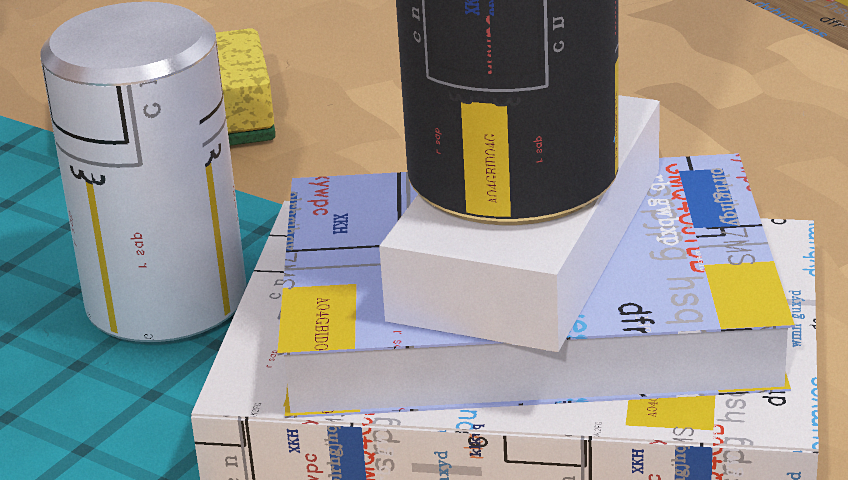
Q: The book at pixel x=625, y=342 — depth?
A: 121.4 centimeters
B: 229.5 centimeters
C: 64.2 centimeters
A: C: 64.2 centimeters
Q: distance the can at pixel x=146, y=170 and the book at pixel x=625, y=342
A: 30.8 centimeters
B: 19.3 centimeters
C: 12.1 centimeters
D: 7.6 centimeters
A: B: 19.3 centimeters
Q: What distance is the can at pixel x=146, y=170 from the camera at?
A: 70.7 centimeters
B: 112.0 centimeters
A: A: 70.7 centimeters
Q: please estimate depth for the point at x=364, y=306
A: 66.1 centimeters
B: 44.0 centimeters
A: A: 66.1 centimeters
